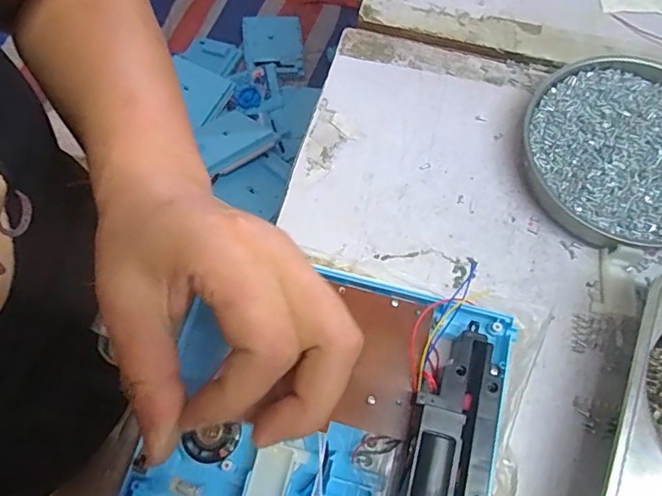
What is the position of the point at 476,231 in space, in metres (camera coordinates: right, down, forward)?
(0.093, -0.010, 0.331)

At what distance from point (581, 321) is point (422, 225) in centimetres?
11.1

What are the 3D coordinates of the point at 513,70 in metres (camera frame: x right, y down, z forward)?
(0.133, -0.130, 0.377)

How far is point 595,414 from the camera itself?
28.6 cm

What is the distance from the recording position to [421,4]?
1.278 ft

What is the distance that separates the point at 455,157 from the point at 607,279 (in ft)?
0.403

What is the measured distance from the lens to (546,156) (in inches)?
13.38

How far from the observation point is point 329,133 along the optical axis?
1.178 feet

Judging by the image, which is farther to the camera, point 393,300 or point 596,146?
point 596,146

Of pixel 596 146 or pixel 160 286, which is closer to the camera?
pixel 160 286

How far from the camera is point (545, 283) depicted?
318 millimetres

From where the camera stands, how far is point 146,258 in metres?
0.191

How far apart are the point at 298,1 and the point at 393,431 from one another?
48.90 inches

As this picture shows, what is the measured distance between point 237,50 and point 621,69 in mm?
986

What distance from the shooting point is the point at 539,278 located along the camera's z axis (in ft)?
1.048

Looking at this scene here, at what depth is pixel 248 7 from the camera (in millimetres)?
1342

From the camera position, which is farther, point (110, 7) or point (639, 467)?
point (110, 7)

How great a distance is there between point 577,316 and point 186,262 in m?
0.238

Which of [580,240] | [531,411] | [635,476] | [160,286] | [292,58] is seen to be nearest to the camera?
[160,286]

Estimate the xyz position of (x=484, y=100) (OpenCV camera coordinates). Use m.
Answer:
(0.109, -0.105, 0.368)

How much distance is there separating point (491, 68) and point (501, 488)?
0.925ft

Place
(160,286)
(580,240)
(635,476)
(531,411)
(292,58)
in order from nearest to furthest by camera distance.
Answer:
(160,286) → (635,476) → (531,411) → (580,240) → (292,58)

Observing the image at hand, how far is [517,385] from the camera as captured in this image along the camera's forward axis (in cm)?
26.0
